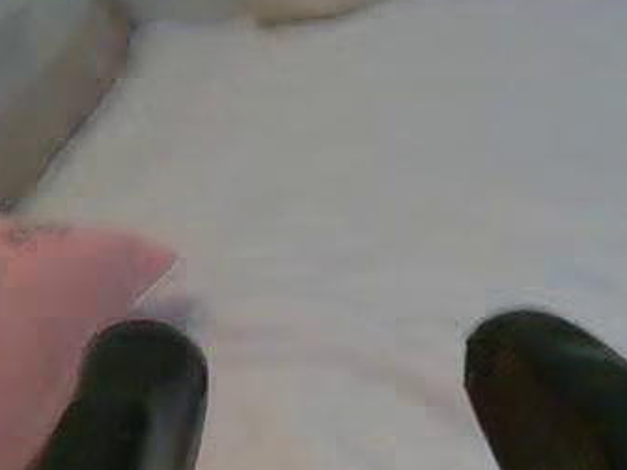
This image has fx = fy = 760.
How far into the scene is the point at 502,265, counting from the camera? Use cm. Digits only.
44.3
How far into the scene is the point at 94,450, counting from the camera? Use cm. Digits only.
6.7
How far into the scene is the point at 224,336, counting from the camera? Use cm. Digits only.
45.0
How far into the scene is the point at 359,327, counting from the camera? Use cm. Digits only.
42.5
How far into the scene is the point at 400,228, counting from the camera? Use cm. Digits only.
50.8
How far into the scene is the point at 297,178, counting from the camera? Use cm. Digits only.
61.7
